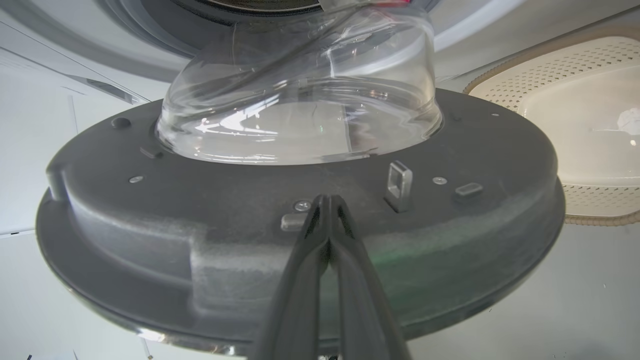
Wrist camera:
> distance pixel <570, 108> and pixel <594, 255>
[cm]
about 24.0cm
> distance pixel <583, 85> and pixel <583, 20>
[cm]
about 12.8cm
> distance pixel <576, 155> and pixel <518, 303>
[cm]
about 31.6cm
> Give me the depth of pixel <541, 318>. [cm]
about 46.4cm
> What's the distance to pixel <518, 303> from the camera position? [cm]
about 50.8cm
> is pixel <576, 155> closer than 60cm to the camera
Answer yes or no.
yes
